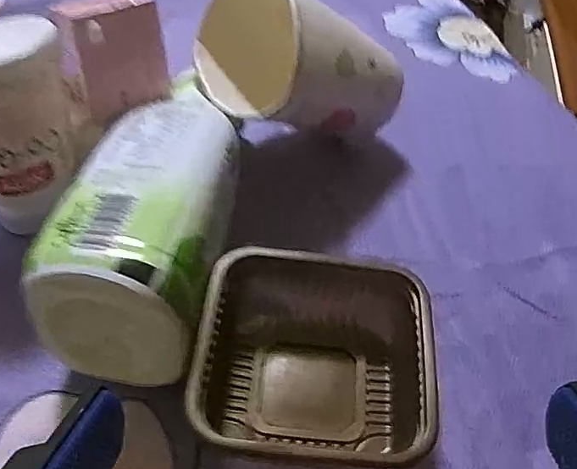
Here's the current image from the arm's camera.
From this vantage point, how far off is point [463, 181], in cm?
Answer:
25.5 centimetres.
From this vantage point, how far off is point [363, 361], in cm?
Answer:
17.4 centimetres.
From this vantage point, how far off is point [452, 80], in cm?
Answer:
33.1 centimetres.
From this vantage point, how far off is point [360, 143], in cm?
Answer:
26.9 centimetres.
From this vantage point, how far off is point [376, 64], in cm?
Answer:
23.0 centimetres.
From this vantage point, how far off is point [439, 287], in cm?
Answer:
20.4 centimetres.
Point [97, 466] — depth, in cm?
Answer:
9.5 centimetres.
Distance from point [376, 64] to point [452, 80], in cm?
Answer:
12.5 centimetres.
